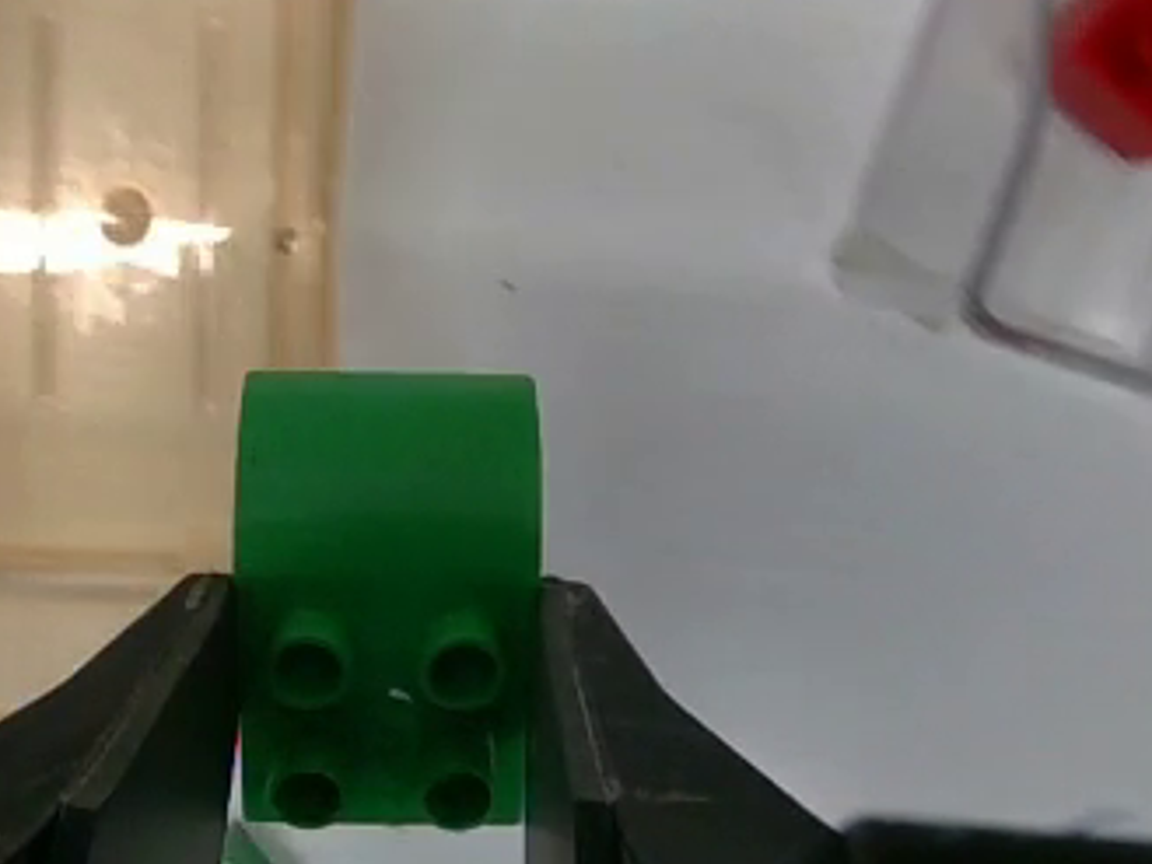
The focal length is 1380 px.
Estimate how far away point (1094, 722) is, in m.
0.31
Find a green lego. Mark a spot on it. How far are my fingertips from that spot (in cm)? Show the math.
Where the fingertips would meet: at (353, 618), depth ~ 14.9 cm
Green lego: at (390, 487), depth ~ 14.1 cm
Ahead = object depth - fingertip depth = 14.1 - 14.9 = -0.8 cm
Right of the fingertips ~ 0.4 cm
Down from the fingertips ~ -1.4 cm
Straight-line distance = sqrt(ahead**2 + right**2 + down**2) = sqrt((-0.8)**2 + 0.4**2 + (-1.4)**2) = 1.7 cm
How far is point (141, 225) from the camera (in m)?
0.27
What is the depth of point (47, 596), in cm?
28.2
